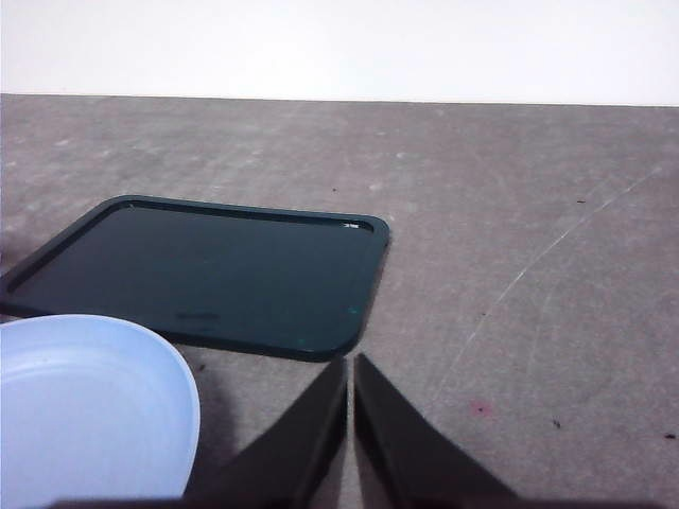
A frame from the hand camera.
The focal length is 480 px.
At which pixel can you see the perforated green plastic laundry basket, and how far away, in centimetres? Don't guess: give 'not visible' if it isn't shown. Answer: not visible
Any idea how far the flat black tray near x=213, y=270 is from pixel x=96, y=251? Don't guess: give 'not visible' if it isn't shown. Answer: 10.5 centimetres
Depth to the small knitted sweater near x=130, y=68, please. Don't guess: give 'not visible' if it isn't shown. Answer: not visible
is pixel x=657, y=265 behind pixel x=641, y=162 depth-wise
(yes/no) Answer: No
